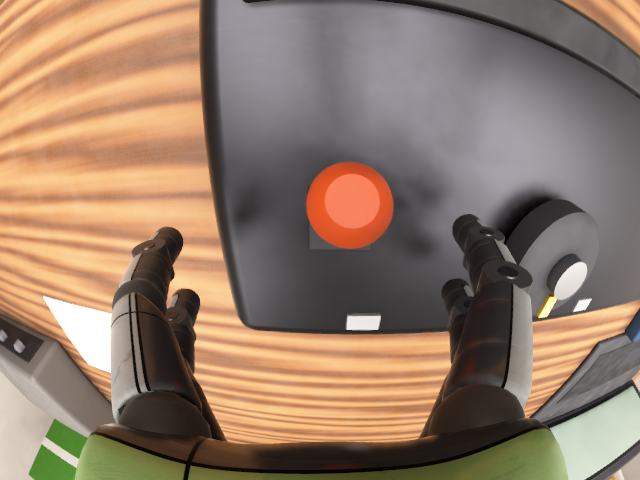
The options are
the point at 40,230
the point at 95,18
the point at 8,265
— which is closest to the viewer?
the point at 95,18

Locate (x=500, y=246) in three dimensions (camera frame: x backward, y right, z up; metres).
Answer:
(-0.090, 0.067, -0.002)

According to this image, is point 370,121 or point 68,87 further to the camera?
point 68,87

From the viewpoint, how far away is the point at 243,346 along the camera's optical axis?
37.1 cm

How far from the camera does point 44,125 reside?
21.0 centimetres

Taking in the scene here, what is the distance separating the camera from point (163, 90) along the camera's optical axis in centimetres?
20.5

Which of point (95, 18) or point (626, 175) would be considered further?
point (95, 18)

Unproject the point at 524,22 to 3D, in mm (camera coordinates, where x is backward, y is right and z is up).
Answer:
(-85, 105, 112)

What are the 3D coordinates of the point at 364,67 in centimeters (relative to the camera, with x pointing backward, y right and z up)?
(-11.5, 2.1, 8.2)

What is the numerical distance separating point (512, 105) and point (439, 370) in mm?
407

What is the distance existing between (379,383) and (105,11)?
616 mm

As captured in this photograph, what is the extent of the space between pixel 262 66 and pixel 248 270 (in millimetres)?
121

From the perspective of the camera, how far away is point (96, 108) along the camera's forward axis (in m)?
0.208

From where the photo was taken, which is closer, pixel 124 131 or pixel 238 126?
pixel 238 126

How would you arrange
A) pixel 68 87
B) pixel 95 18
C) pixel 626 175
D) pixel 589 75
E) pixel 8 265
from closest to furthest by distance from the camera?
pixel 589 75 < pixel 626 175 < pixel 95 18 < pixel 68 87 < pixel 8 265

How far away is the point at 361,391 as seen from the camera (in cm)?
42.3

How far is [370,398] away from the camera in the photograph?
1.432 feet

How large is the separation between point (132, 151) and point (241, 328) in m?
0.255

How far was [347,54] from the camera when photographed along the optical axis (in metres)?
0.112

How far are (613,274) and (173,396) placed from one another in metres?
0.350

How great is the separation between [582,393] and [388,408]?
697 mm

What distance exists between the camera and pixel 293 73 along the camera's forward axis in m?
0.118

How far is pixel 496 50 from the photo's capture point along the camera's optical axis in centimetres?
10.2
